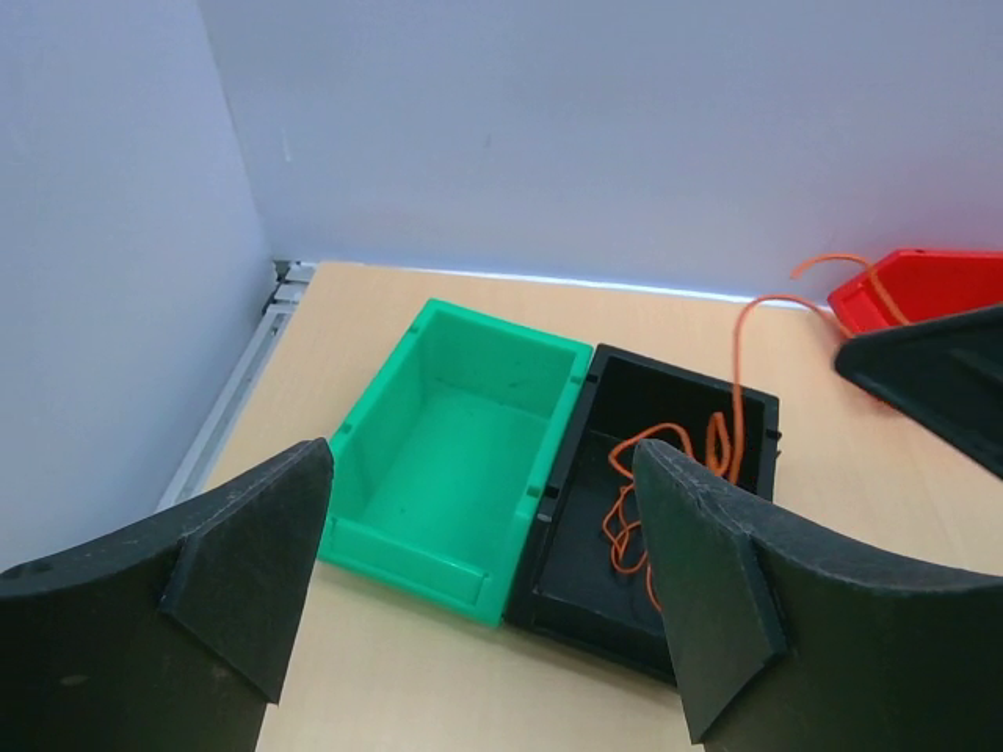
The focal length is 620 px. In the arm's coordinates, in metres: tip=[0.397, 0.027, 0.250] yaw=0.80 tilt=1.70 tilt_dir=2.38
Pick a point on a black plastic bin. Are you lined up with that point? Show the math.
Black plastic bin: pixel (572, 556)
Spot straight below the gripper: (475, 746)
Offset right in the image ≈ 0.057 m
Offset up in the image ≈ 0.104 m
Image right, in the arm's axes = (cos(yaw), sin(yaw)) = (cos(0.80), sin(0.80)) = (0.697, 0.717)
Image up, in the arm's axes = (-sin(yaw), cos(yaw)) = (-0.717, 0.697)
Move = offset right * image right + offset up * image up = 0.057 * (0.697, 0.717) + 0.104 * (-0.717, 0.697) = (-0.035, 0.113) m
Target = tip + move = (0.397, 0.027) + (-0.035, 0.113) = (0.362, 0.140) m
Distance to move = sqrt((-0.035)^2 + 0.113^2) = 0.118 m
Lined up (within 0.02 m)? 0.118 >= 0.02, so no
